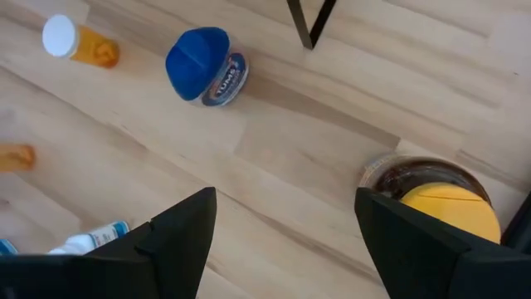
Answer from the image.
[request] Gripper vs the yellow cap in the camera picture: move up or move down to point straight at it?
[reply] down
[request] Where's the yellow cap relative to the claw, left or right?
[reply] right
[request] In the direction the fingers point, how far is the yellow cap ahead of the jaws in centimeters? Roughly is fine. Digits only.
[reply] 3
